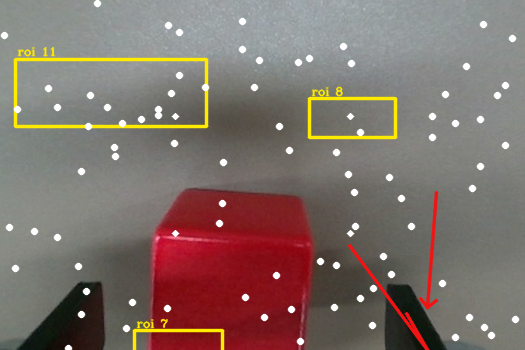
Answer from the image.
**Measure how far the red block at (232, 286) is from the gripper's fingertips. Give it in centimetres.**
1.7

